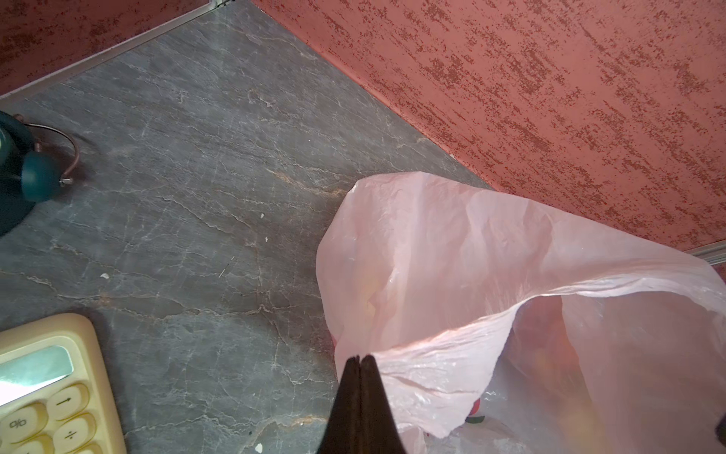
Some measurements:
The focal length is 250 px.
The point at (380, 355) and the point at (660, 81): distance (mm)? About 644 millimetres
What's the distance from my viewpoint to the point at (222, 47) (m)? About 0.394 metres
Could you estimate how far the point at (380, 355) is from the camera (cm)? About 10.1 centimetres
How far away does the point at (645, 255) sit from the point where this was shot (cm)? About 16.4 centimetres
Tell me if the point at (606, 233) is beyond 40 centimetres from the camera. No
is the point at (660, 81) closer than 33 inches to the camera Yes
